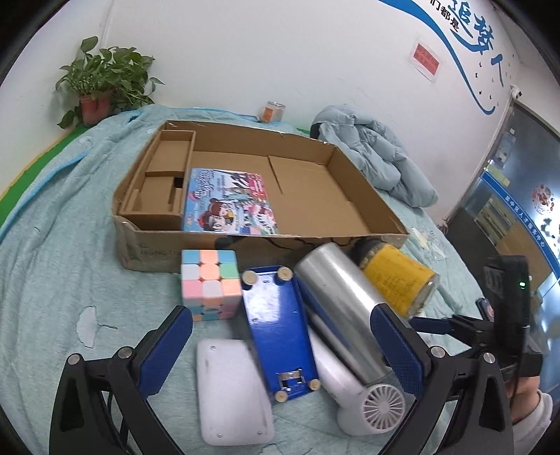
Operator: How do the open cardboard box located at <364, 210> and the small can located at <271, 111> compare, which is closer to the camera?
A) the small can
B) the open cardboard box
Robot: B
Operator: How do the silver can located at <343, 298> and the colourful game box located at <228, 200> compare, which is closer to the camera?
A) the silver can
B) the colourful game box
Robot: A
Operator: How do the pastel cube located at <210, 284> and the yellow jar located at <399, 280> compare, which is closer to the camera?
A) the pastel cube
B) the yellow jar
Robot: A
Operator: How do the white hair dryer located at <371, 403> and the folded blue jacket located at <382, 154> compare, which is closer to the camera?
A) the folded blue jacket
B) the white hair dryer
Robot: B
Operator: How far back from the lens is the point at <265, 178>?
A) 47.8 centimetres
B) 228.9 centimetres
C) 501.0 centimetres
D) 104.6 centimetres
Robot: A
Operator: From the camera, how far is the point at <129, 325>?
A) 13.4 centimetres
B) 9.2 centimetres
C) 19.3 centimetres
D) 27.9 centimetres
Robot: C
